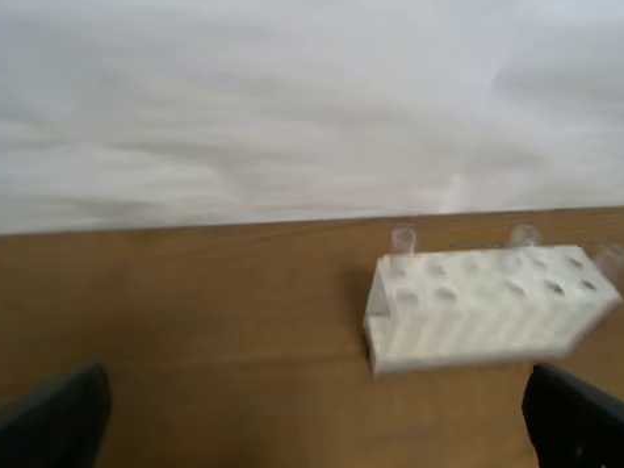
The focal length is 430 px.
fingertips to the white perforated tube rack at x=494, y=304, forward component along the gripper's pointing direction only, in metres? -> Looking down the gripper's axis, the fingertips are behind the white perforated tube rack at x=494, y=304 by 0.204 metres.
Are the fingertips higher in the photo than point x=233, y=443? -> Yes.
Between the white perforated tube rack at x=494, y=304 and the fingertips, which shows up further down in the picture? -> The fingertips are further down in the picture.
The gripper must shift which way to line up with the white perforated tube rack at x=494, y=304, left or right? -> The side of the gripper that the white perforated tube rack at x=494, y=304 is on is the right.
